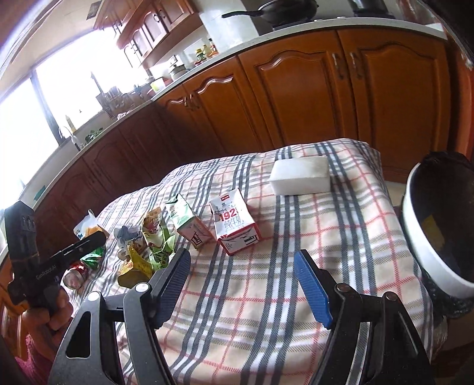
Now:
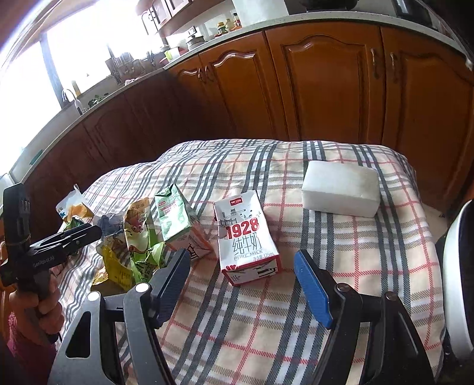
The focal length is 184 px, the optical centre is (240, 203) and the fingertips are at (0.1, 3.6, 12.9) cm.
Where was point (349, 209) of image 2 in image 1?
[308, 188]
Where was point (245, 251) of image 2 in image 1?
[233, 225]
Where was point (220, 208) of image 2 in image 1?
[214, 203]
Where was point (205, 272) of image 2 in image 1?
[208, 251]
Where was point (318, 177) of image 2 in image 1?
[281, 170]
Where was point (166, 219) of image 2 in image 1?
[176, 217]
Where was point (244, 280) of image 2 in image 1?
[236, 249]
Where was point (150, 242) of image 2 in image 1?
[165, 237]
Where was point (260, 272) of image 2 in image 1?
[246, 240]
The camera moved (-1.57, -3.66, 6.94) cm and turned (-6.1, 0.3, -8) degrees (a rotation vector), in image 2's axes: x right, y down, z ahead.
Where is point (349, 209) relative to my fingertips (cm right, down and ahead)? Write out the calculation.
Match in image 1: (308, 188)
Lens distortion: too large to triangulate
Depth ~ 15.5 cm
Right of the camera ~ 10.5 cm
Down from the camera ~ 0.6 cm
From the fingertips = (right, down, depth) - fingertips = (10.5, 0.6, 15.5) - (0.1, 3.6, 12.9) = (10.4, -3.0, 2.6) cm
If I closed now, would that point be between the fingertips? no
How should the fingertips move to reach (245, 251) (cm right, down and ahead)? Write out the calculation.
Match in image 1: (233, 225)
Lens distortion: small
Without the rotation = (233, 225) rotated by (6.1, -0.3, 8) degrees = (230, 204)
Disparity in y = 204 - 251 = -47 px
Pixels from centre = 204 - 203 = 1 px
Depth = (focal length * move down - pixels from centre * move ahead) / disparity = (184 * (-3.66) - 1 * 6.94) / (-47) = (-673.44 - 6.94) / (-47) = -680.38 / (-47) = 14.5 cm
Right of the camera = (x - centre x) * depth / focal length = (245 - 240) * 14.5 / 184 = 0.4 cm
Down from the camera = (y - centre y) * depth / focal length = (251 - 203) * 14.5 / 184 = 3.8 cm
From the fingertips = (right, down, depth) - fingertips = (0.4, 3.8, 14.5) - (0.1, 3.6, 12.9) = (0.3, 0.2, 1.6) cm
If I closed now, would that point be between the fingertips? maybe
